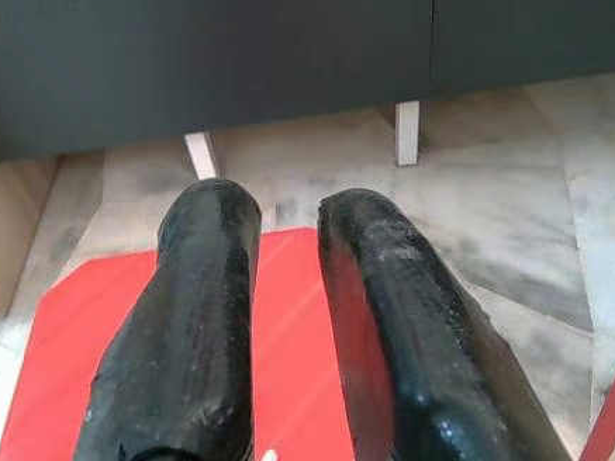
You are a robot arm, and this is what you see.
Question: distance from the spot at pixel [6, 93] to the spot at pixel [97, 321]? Give it in centimetres.
Answer: 59.7

Question: Determine whether the spot at pixel [125, 208] or the spot at pixel [56, 118] is closer to the camera.
Answer: spot at pixel [56, 118]

Question: Determine whether the spot at pixel [608, 238] is positioned at a distance of less than 62 cm from the camera. (Y/N)
Answer: N.

Question: Tell me how much more distant the spot at pixel [403, 125] is than the spot at pixel [6, 93]. Give it in centimetres.
Answer: 23.6

Question: Give the depth of the spot at pixel [97, 321] relative to the camera. Give it in centimetres.
Answer: 43.5

Question: Give me the range from the camera to the spot at pixel [491, 191]. Give it in centimetres.
Answer: 109.1

Question: The spot at pixel [403, 125] and the spot at pixel [125, 208]: distance? Give it in centimetres.
Answer: 59.0

